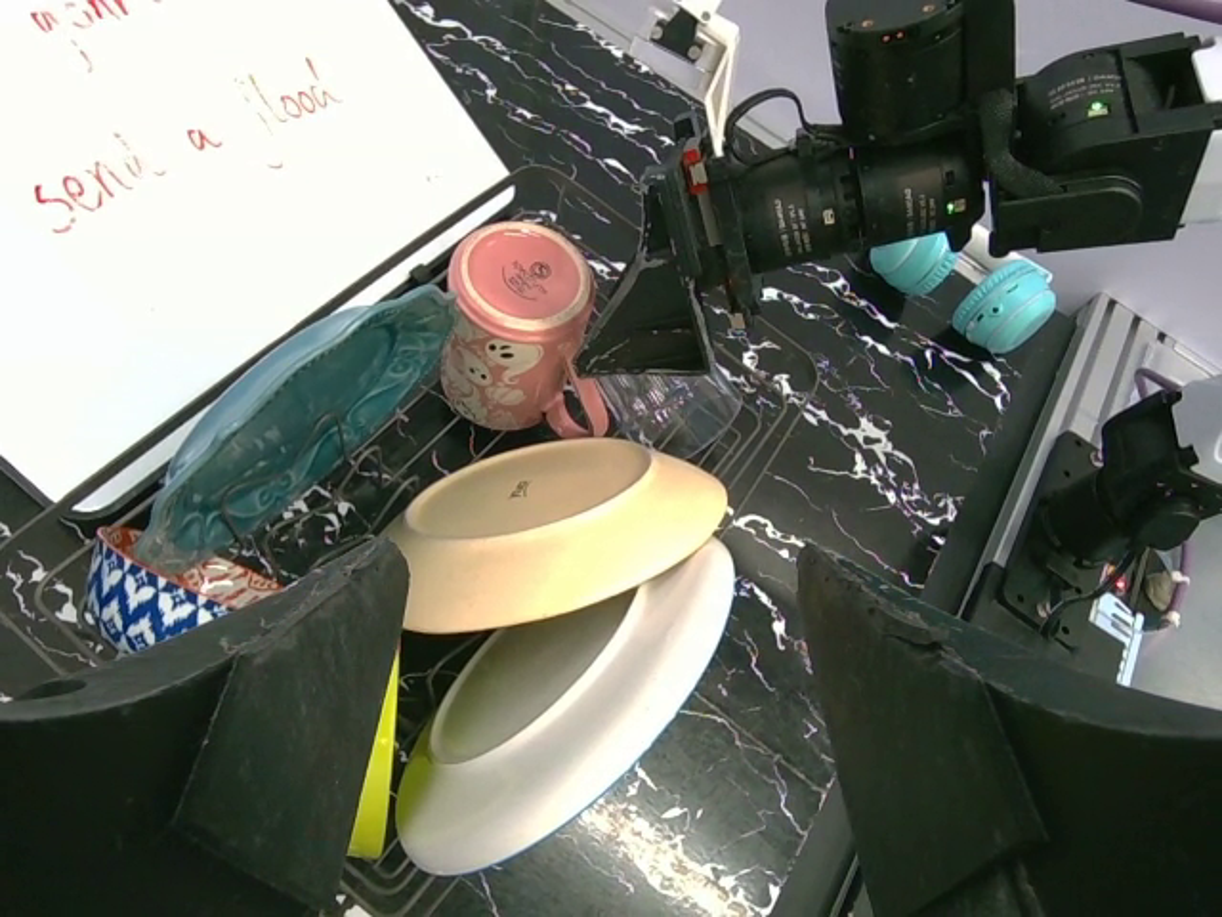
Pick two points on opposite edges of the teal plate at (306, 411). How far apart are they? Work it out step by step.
Actual span: about 17.8 cm
Opposite edges: (142, 558), (438, 288)
Span in the image = sqrt((438 - 142)^2 + (558 - 288)^2) = 401 px
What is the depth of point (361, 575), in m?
0.123
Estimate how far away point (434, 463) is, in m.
0.517
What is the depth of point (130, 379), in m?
0.427
